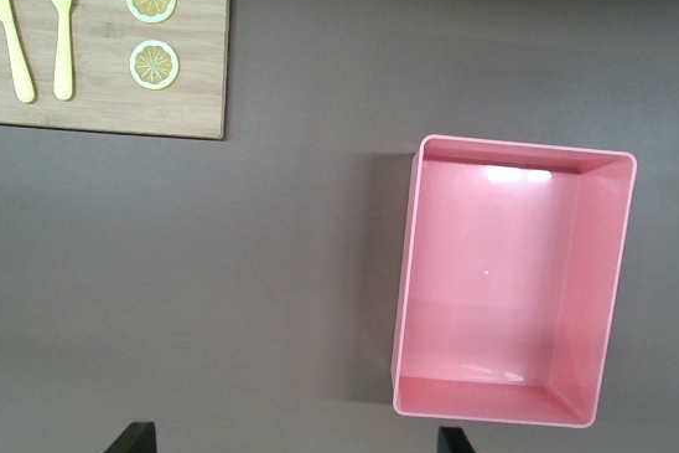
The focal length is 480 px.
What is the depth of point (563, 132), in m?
0.610
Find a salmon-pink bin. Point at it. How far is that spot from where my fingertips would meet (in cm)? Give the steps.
Where the fingertips would meet: at (301, 436), depth: about 16.4 cm
Salmon-pink bin: at (518, 225), depth: about 62.6 cm
Ahead = object depth - fingertip depth = 62.6 - 16.4 = 46.2 cm
Right of the fingertips: about 25.4 cm
Down from the fingertips: about -10.7 cm
Distance = sqrt(ahead^2 + right^2 + down^2) = sqrt(46.2^2 + 25.4^2 + (-10.7)^2) = 53.8 cm
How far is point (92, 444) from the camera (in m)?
0.663
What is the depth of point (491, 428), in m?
0.663
